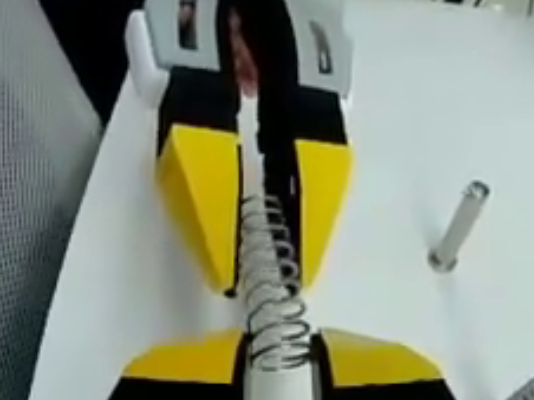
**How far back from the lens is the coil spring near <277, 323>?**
About 0.127 metres.

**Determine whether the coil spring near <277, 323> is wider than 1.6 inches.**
No.

